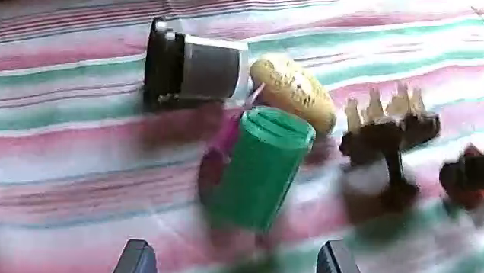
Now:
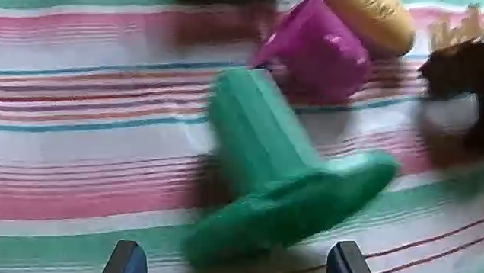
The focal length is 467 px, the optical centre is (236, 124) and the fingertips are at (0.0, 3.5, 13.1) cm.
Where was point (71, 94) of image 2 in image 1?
[69, 197]
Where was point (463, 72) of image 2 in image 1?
[372, 145]
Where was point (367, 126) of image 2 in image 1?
[296, 199]
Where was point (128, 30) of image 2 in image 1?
[106, 141]
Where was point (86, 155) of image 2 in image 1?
[86, 243]
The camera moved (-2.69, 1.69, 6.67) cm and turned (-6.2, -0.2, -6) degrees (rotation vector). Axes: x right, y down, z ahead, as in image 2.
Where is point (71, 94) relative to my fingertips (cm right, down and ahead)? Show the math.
Same point in image 1: (69, 197)
Lens distortion: too large to triangulate
Depth by eye ≈ 18.8 cm
Right of the camera ≈ -7.0 cm
Down from the camera ≈ -1.3 cm
From the fingertips = (right, down, depth) − fingertips = (-7.0, -1.3, 18.8) − (0.0, 3.5, 13.1) = (-7.0, -4.8, 5.7) cm
Is that point where the fingertips would close? no
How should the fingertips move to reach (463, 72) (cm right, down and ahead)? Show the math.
Same point in image 1: (372, 145)
Lens distortion: too large to triangulate
Depth by eye ≈ 20.3 cm
Right of the camera ≈ 10.8 cm
Down from the camera ≈ -2.5 cm
From the fingertips = (right, down, depth) − fingertips = (10.8, -2.5, 20.3) − (0.0, 3.5, 13.1) = (10.8, -6.0, 7.2) cm
Is that point where the fingertips would close? no
